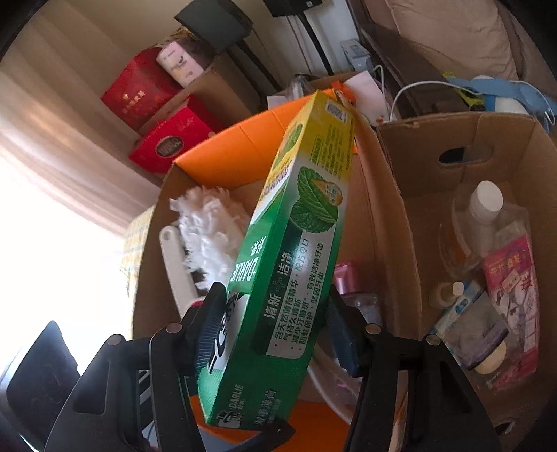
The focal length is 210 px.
Q: Could you tell me how far apart the spot at x=434, y=328 and the spot at x=209, y=79 really are?
A: 75cm
Q: When you look at this picture and think about how far things are from the camera, which would you say is nearer, the spot at x=246, y=341 or the spot at x=174, y=400?
A: The spot at x=174, y=400
Q: Along the viewing direction, how far away is the spot at x=238, y=172?
A: 28cm
Q: From where this photo was taken, how far away is the spot at x=445, y=303?
A: 16cm
Q: How far does the spot at x=209, y=79 lie from the point of view of this shot?
A: 50cm
Q: What distance is the spot at x=151, y=156 from the camera at?
A: 63cm
